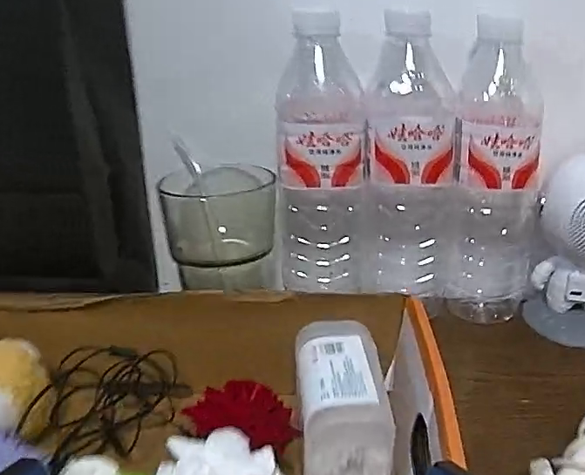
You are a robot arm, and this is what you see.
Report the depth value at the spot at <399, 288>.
About 0.489 m from the camera.
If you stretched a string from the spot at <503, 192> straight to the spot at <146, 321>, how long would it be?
My estimate is 0.252 m.
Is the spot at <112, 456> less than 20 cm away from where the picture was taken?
No
